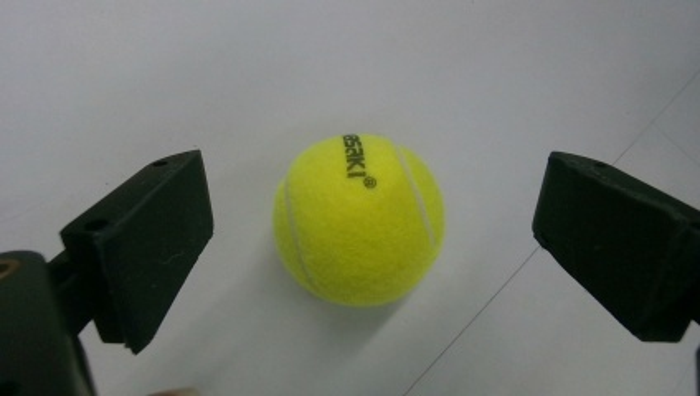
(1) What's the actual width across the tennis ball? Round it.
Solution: 2 in.
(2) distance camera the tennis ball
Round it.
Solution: 4 in.
